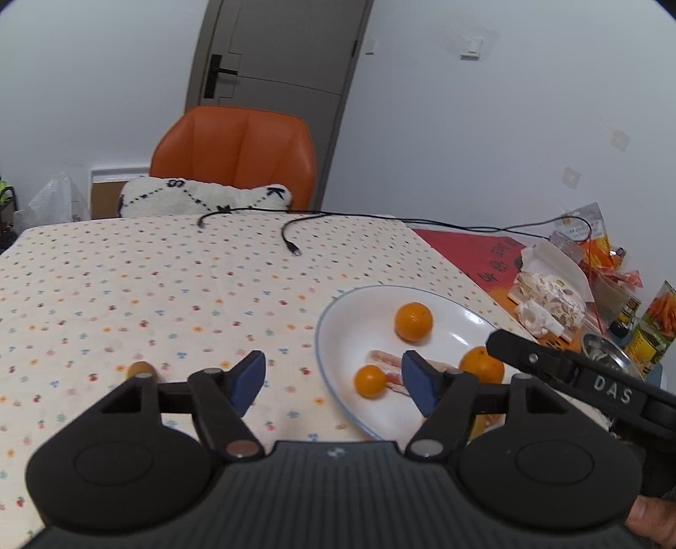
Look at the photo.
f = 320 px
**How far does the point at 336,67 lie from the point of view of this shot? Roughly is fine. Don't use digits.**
one thousand four hundred fifty-one millimetres

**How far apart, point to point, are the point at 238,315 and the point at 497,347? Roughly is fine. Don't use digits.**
two hundred twenty-five millimetres

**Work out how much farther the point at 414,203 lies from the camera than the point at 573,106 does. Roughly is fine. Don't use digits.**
six hundred thirty-eight millimetres

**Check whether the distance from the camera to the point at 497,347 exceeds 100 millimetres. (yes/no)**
yes

